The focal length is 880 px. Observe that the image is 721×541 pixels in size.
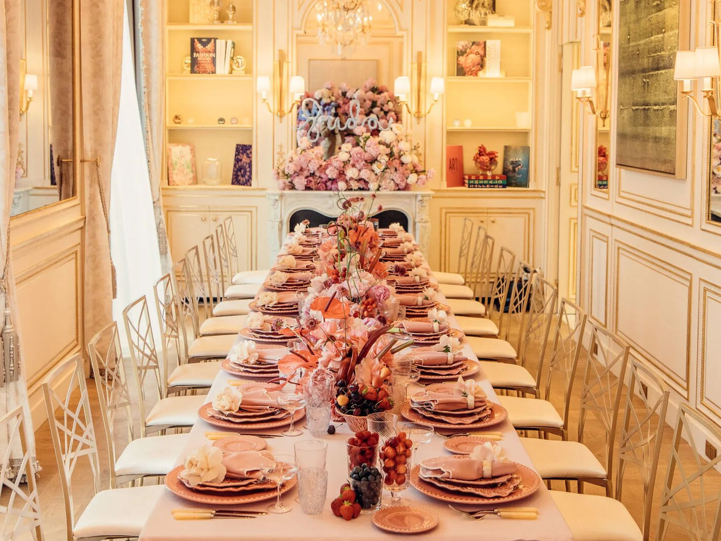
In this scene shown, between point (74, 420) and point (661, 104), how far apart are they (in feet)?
12.0

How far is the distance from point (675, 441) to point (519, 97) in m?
6.55

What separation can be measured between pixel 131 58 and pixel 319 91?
5.83 feet

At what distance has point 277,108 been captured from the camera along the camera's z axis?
26.5 feet

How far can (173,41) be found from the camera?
8.32 meters

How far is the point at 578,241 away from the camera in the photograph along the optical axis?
6.76m

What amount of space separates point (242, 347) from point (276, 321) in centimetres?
28

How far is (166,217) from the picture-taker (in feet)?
26.9

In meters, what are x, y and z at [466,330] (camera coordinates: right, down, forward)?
(0.59, 0.34, 4.92)

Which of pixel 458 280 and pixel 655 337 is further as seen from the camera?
pixel 458 280

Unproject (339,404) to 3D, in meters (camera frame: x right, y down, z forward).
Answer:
(-0.06, 0.37, 2.39)

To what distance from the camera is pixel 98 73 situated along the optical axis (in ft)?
18.3

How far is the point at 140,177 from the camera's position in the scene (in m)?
7.06

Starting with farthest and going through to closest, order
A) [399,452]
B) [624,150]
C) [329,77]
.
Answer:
1. [329,77]
2. [624,150]
3. [399,452]

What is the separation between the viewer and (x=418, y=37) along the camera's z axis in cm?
810

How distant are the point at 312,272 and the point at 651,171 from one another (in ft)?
6.67

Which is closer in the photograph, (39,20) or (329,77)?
(39,20)

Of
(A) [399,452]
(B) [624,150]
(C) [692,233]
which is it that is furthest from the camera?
(B) [624,150]

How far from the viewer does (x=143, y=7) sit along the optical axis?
23.1 feet

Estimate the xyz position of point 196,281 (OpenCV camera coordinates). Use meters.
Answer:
(-1.11, 0.08, 5.96)

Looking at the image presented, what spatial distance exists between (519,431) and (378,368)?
1582 millimetres

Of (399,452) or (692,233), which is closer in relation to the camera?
(399,452)

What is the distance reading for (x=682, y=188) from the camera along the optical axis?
472 cm
